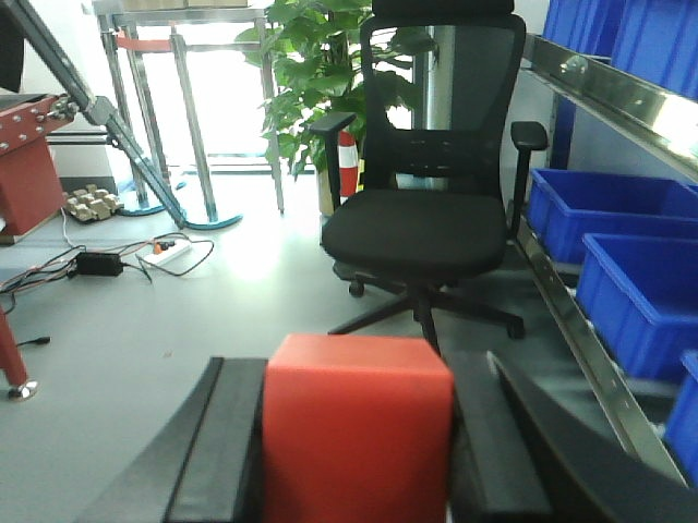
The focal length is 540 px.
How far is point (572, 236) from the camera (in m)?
1.42
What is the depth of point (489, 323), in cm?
179.8
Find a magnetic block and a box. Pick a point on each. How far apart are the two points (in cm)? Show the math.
Magnetic block: at (357, 414), depth ≈ 8.8 cm
Box: at (648, 315), depth ≈ 100.7 cm
Gap in the image plane ≈ 56.0 cm
Depth gap = 100.7 - 8.8 = 91.9 cm
Distance = √(gap in the image plane² + depth gap²) = √(56.0² + 91.9²) = 107.6 cm
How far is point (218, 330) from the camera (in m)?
1.83
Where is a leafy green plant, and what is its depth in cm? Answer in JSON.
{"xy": [311, 46], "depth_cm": 209.5}
